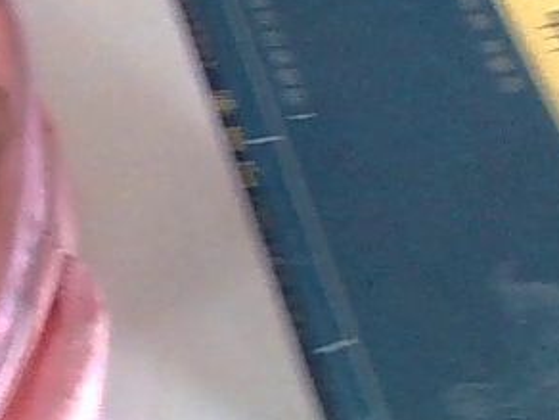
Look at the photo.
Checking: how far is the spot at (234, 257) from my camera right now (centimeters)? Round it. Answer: It's about 39 cm away.
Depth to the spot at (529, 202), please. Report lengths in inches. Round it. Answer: About 8 in.
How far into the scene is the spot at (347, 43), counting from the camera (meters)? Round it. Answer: About 0.20 m from the camera.
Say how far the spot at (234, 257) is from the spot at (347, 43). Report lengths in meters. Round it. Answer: About 0.21 m, straight-line.
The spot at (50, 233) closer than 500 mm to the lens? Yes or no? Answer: yes
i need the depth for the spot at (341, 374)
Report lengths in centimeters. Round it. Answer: It's about 17 cm away.
